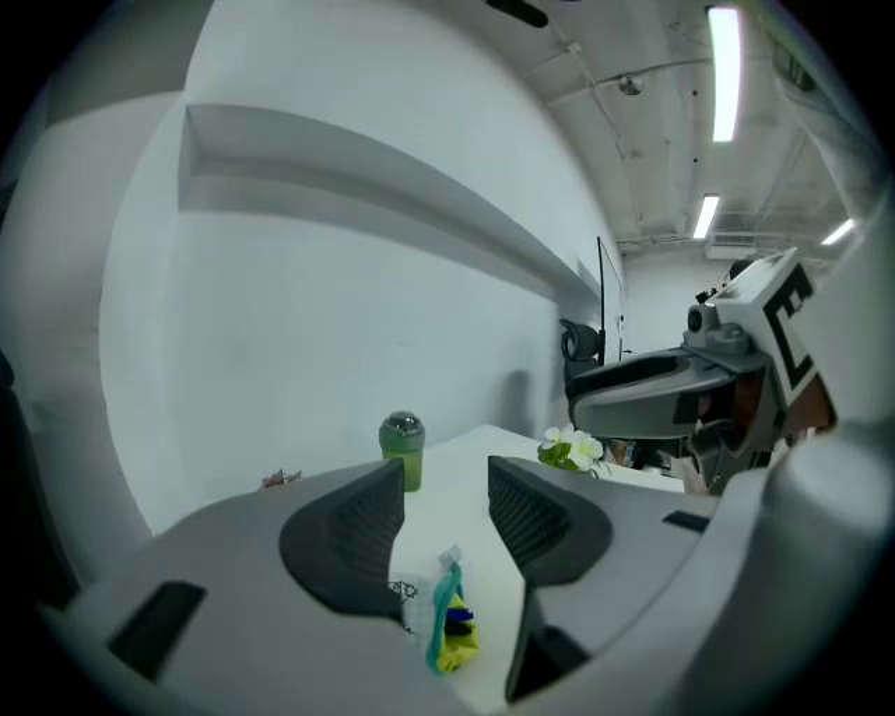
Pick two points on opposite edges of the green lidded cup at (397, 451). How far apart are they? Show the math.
Actual size ≈ 7.3 cm
Opposite edges: (382, 451), (423, 451)
Size in pixels = 423 - 382 = 41 px
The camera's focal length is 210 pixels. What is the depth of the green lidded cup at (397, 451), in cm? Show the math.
Distance from the camera = focal length * actual size / size in pixels = 210 * 7.3 / 41 = 37.4 cm
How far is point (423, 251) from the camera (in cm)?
60.5
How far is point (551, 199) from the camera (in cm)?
89.9
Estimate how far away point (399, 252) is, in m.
0.554
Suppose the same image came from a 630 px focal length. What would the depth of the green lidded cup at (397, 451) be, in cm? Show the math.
Distance from the camera = focal length * actual size / size in pixels = 630 * 7.3 / 41 = 112.2 cm
